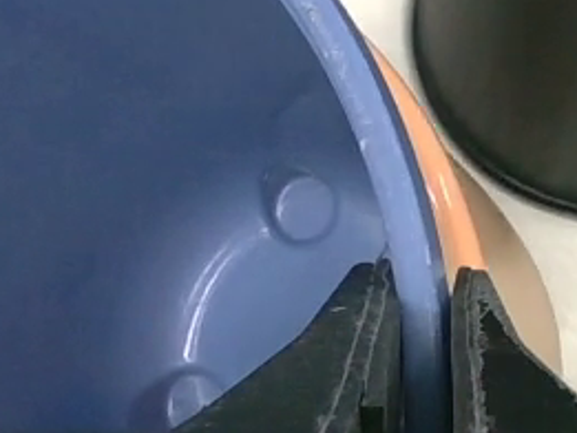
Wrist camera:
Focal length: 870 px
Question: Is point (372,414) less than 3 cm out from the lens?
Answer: No

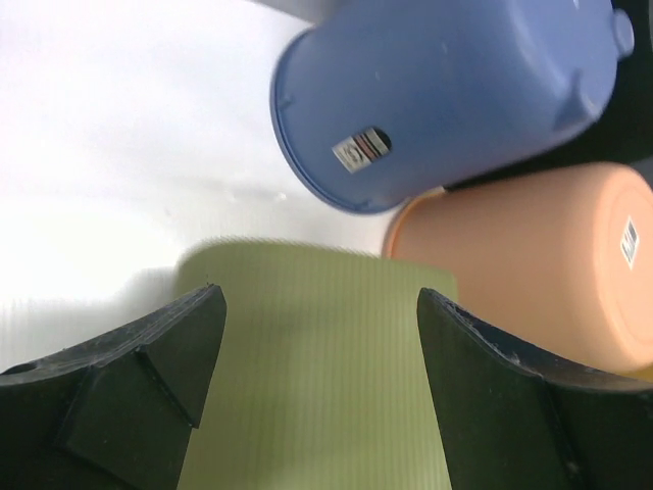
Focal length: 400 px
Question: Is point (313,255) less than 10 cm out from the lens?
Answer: No

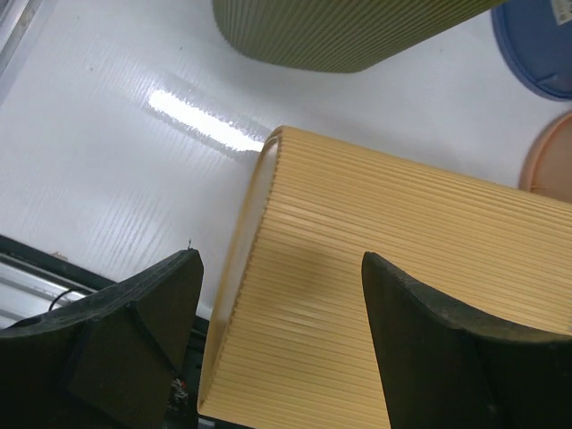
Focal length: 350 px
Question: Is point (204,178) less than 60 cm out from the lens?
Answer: Yes

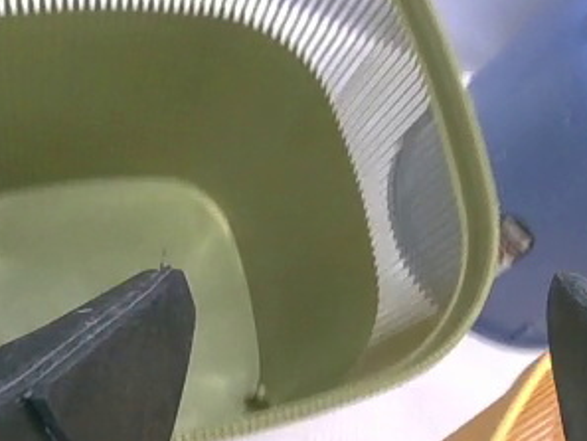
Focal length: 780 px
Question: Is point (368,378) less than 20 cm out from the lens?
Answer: No

